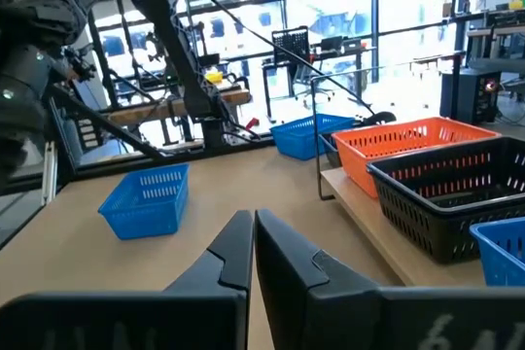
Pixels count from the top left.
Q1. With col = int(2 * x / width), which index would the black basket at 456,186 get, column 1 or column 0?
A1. column 1

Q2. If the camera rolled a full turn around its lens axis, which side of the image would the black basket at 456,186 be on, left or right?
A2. right

